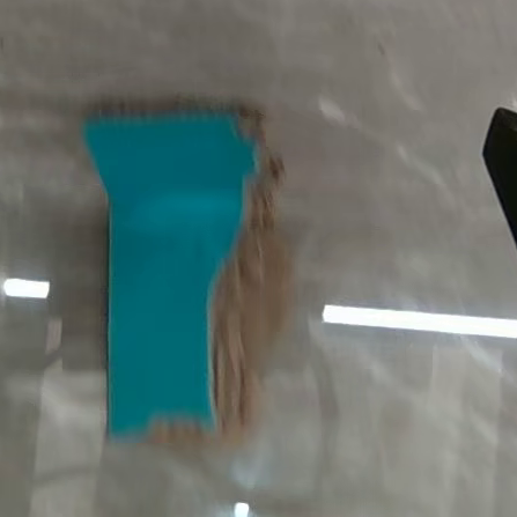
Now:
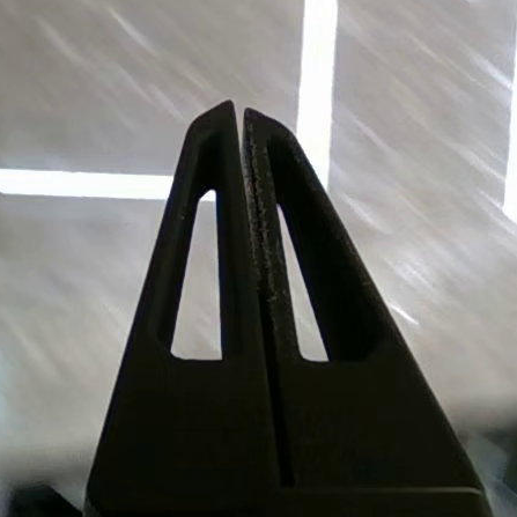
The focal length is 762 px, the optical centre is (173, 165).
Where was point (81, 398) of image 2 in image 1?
out of view
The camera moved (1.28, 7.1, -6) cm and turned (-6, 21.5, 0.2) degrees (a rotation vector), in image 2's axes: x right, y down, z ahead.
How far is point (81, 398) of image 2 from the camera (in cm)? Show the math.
In image 1: out of view, so can't triangulate
Depth by eye ≈ 28.9 cm
